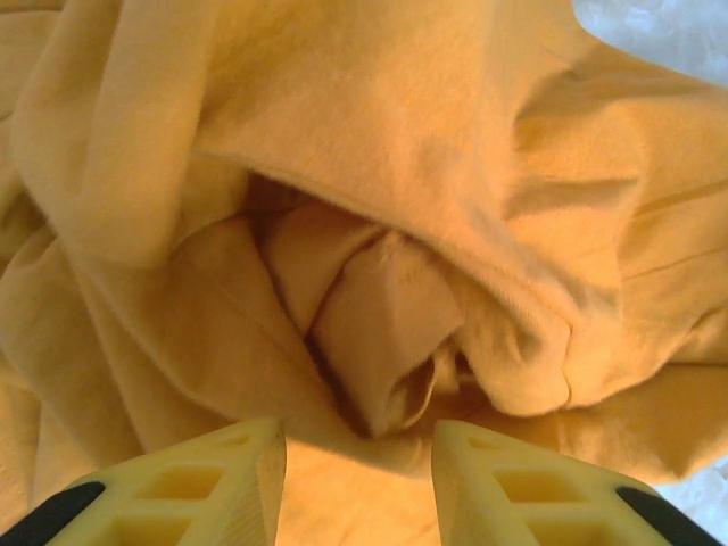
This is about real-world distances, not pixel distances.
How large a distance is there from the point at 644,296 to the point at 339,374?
0.373ft

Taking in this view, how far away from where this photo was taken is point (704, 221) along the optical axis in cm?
15.3

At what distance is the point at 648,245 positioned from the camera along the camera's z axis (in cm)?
15.4

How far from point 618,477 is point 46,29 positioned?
192 millimetres

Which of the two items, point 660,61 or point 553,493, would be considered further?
point 660,61

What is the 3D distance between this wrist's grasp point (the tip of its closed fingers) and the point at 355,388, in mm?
22

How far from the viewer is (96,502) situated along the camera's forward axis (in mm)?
60

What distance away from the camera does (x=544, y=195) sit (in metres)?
0.140

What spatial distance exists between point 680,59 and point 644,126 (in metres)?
0.174

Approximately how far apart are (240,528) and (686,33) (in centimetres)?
34.7

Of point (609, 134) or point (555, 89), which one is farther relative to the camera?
point (555, 89)

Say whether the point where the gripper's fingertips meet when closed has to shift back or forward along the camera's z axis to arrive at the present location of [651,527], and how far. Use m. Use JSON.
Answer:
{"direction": "back", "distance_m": 0.038}

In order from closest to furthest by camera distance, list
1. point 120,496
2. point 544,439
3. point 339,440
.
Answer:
point 120,496, point 339,440, point 544,439

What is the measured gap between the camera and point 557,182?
0.479 ft

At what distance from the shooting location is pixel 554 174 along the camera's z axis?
147mm

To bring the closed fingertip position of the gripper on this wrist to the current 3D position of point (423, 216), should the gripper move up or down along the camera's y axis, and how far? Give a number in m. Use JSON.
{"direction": "up", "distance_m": 0.047}

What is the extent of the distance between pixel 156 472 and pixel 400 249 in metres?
0.069

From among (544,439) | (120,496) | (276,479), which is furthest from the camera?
(544,439)

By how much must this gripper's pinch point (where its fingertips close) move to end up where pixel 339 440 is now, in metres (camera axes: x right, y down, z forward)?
(-0.005, 0.007, 0.018)

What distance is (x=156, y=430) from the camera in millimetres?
111

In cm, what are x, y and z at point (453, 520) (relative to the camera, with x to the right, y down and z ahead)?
(1.8, 4.4, 8.1)

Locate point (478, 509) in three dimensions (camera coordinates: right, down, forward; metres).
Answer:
(0.018, 0.034, 0.065)

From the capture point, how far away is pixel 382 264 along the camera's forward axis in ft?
0.362

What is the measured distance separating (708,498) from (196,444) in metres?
0.306

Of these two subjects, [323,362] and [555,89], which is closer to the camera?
[323,362]

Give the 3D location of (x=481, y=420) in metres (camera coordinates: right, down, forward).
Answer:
(0.039, 0.045, 0.139)

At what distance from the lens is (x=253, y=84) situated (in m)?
0.092
